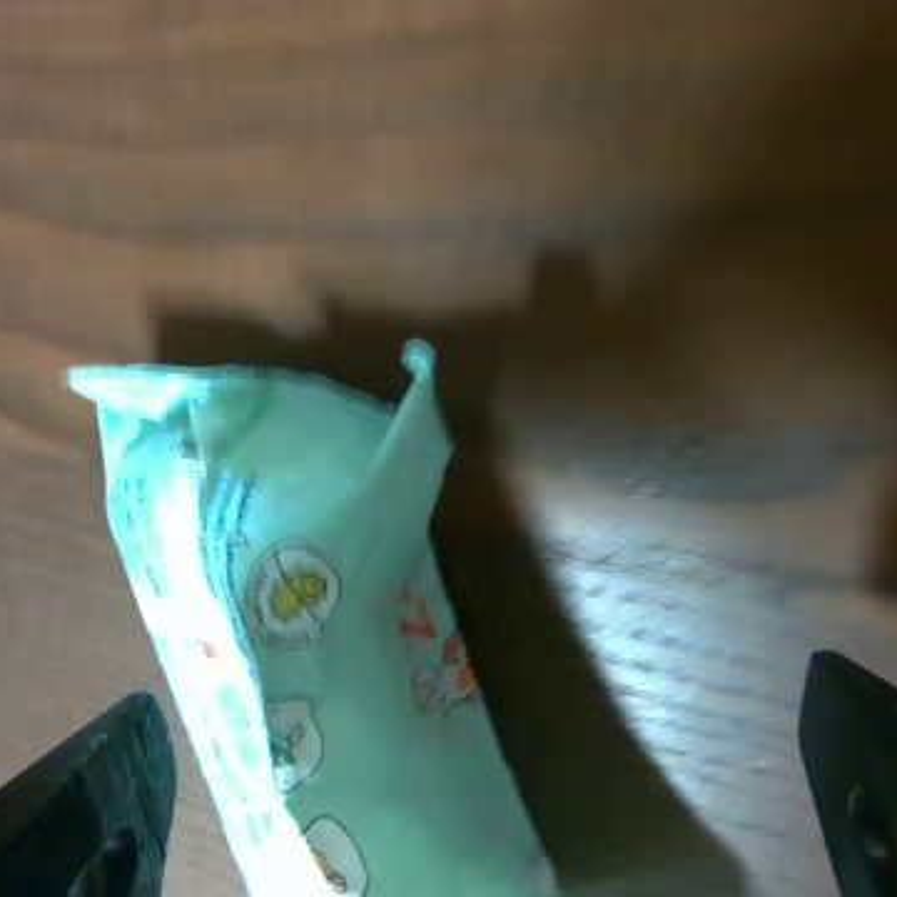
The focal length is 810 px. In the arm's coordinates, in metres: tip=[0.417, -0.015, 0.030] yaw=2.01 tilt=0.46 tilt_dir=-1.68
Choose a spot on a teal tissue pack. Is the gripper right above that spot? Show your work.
Teal tissue pack: pixel (275, 474)
Spot straight below the gripper: (559, 614)
Error right in the image ~ -0.025 m
Error up in the image ~ 0.029 m
Image right, in the arm's axes = (cos(yaw), sin(yaw)) = (cos(2.01), sin(2.01)) = (-0.425, 0.905)
Image up, in the arm's axes = (-sin(yaw), cos(yaw)) = (-0.905, -0.425)
Move = error right * image right + error up * image up = -0.025 * (-0.425, 0.905) + 0.029 * (-0.905, -0.425) = (-0.016, -0.035) m
Target = tip + move = (0.417, -0.015) + (-0.016, -0.035) = (0.401, -0.050) m
Length of the move = sqrt((-0.016)**2 + (-0.035)**2) = 0.038 m
Lined up (within 0.02 m)? 0.038 >= 0.02, so no
